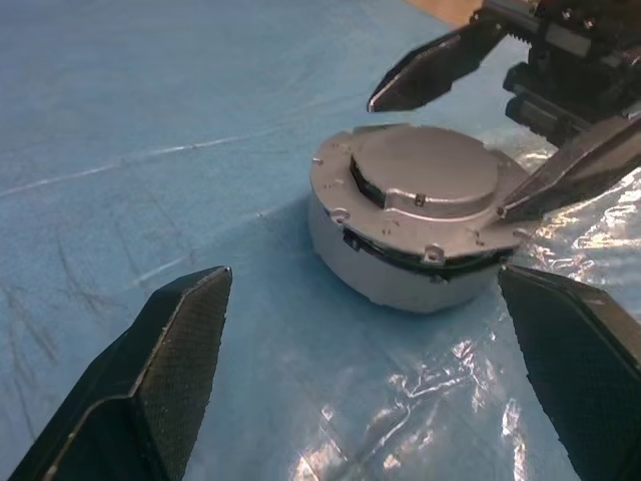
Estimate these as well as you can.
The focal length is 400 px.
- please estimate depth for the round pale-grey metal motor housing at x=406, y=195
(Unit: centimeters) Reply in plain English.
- The depth of the round pale-grey metal motor housing at x=406, y=195 is 14.2 cm.
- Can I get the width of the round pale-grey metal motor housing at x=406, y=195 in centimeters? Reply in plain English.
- The width across the round pale-grey metal motor housing at x=406, y=195 works out to 8.5 cm.
